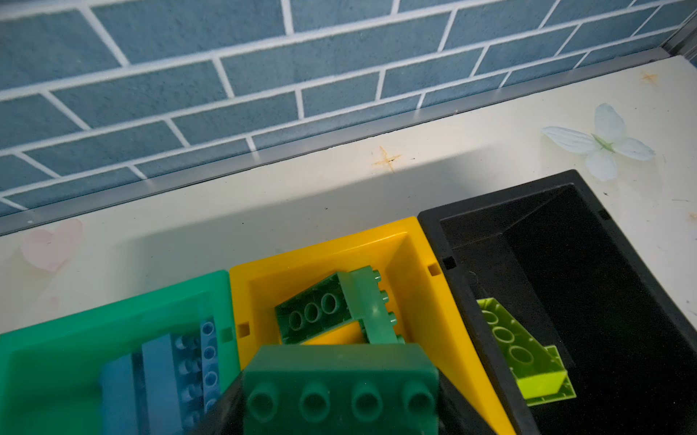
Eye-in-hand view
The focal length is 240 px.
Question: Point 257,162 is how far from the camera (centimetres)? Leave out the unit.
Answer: 28.4

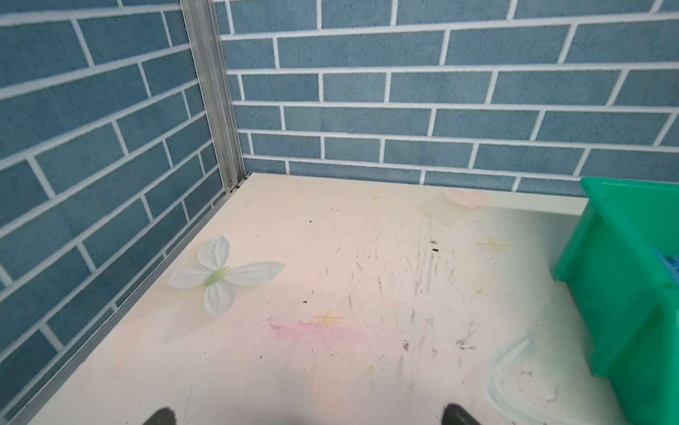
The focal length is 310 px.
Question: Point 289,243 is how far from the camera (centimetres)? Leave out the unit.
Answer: 34.9

